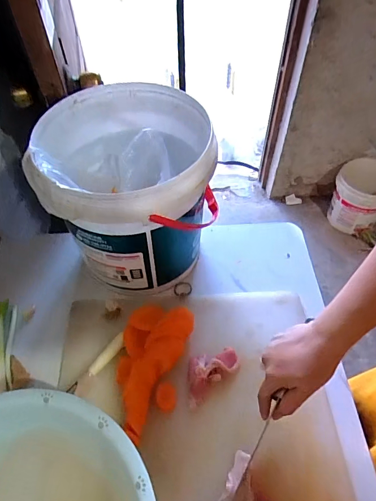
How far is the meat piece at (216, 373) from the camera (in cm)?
55.6
